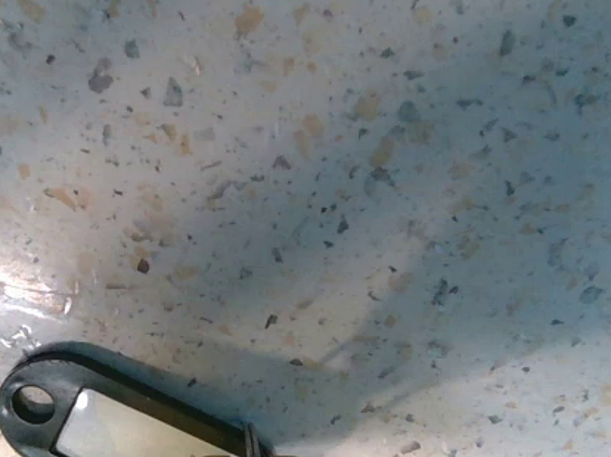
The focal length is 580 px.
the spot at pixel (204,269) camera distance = 8.7 centimetres.
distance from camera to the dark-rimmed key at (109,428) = 9.0 centimetres.
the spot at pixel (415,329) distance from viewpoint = 9.6 centimetres.
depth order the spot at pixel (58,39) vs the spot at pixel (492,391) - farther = The spot at pixel (492,391).
